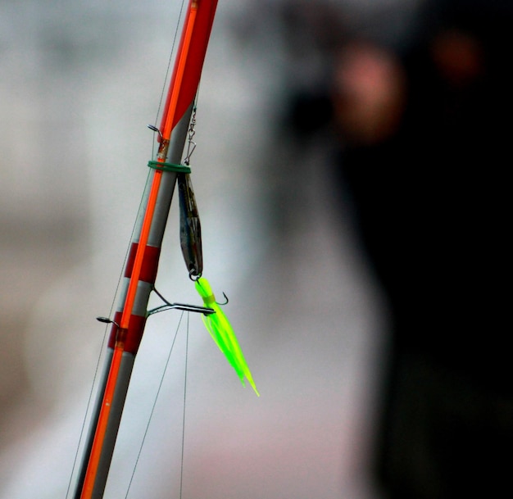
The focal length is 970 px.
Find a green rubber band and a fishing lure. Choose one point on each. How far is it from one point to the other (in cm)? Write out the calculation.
Green rubber band: at (169, 167), depth: about 59.2 cm
Fishing lure: at (224, 333), depth: about 60.6 cm
Gap across the image: about 10.7 cm
Depth gap = 60.6 - 59.2 = 1.4 cm
Distance = sqrt(gap across the image^2 + depth gap^2) = sqrt(10.7^2 + 1.4^2) = 10.8 cm
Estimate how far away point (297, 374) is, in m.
0.794
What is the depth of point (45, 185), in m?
0.783
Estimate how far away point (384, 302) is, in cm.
79.7
